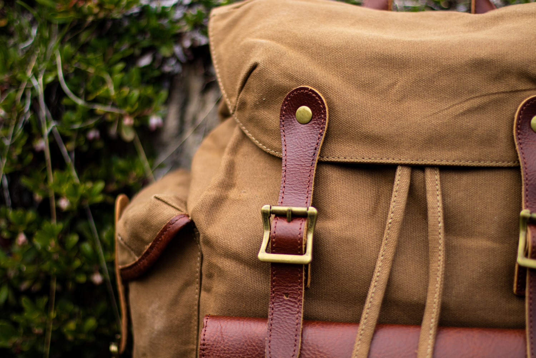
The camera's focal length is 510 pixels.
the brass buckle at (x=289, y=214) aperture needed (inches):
1.6
